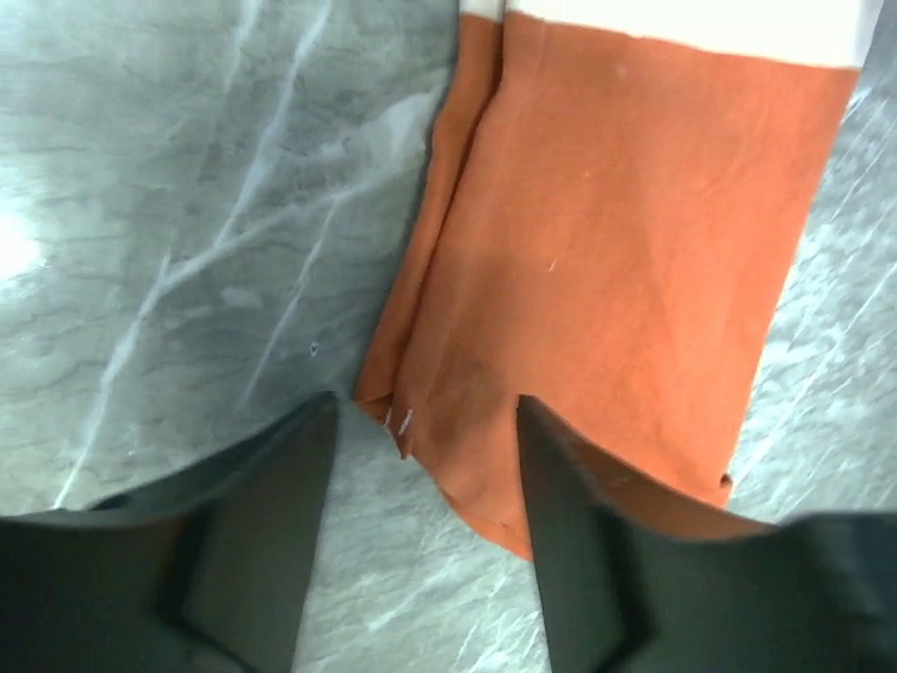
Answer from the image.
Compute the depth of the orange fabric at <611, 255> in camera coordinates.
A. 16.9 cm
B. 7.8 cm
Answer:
A
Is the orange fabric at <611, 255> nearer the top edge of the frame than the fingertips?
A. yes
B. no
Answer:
A
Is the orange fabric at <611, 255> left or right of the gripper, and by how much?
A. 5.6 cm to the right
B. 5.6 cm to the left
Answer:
A
